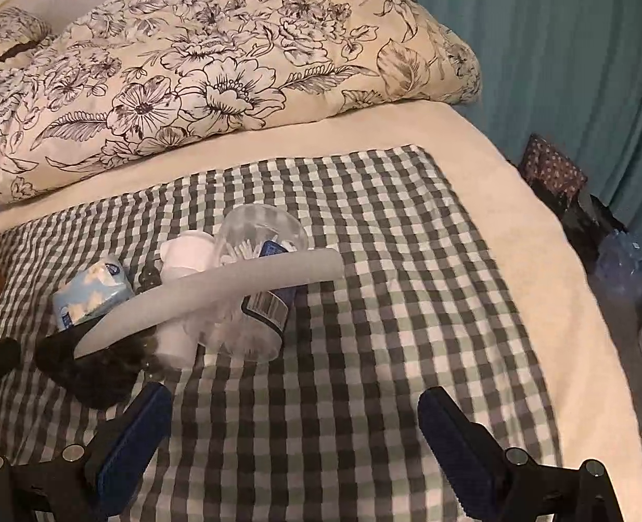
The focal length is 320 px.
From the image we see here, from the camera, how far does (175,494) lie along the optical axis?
132 mm

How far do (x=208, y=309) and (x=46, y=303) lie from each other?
0.668ft

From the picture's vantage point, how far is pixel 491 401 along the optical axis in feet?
0.535

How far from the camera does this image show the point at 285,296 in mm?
191

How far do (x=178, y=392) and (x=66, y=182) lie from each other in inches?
15.28

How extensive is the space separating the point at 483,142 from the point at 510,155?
52.05 inches

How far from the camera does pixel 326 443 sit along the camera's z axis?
158 millimetres

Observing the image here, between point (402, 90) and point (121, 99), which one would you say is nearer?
point (121, 99)

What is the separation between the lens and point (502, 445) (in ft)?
0.472

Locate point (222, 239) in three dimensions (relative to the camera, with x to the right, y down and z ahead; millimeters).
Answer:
(-66, -16, 211)

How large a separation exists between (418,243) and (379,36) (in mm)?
357

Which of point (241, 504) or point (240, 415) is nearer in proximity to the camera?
point (241, 504)

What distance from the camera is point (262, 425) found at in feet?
0.542

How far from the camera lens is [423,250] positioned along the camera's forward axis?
0.248m

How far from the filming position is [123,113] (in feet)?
1.074

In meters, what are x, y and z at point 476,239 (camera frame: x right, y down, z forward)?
(0.130, -0.021, 0.246)

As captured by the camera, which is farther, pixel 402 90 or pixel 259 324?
pixel 402 90

